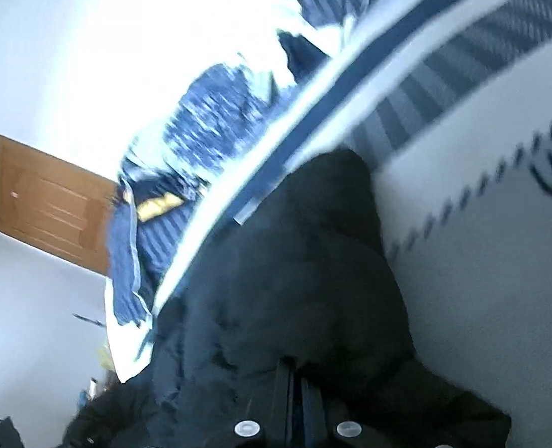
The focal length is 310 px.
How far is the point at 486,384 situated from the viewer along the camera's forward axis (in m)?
0.090

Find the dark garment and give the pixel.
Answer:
(287, 259)

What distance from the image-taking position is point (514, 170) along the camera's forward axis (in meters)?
0.122

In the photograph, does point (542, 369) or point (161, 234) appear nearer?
point (542, 369)

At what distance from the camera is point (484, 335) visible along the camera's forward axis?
0.102m

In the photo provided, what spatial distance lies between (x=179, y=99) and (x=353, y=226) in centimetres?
70.7

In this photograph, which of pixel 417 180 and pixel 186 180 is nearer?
pixel 417 180

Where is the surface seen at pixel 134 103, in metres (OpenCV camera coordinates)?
(-0.881, -0.797, 1.701)

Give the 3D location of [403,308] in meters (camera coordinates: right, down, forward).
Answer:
(0.063, 0.039, 0.137)

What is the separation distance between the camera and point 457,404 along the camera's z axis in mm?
85

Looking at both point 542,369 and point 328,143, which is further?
point 328,143

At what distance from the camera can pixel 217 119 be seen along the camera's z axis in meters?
0.697

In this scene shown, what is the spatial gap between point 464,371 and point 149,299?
0.957m

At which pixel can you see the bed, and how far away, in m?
(513, 309), 0.095 m

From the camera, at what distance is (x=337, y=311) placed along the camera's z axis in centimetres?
12.6

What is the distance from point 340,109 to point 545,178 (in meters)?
0.270

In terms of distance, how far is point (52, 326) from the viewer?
6.264ft

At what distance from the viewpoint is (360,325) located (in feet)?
0.392

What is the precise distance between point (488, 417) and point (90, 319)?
2.767m
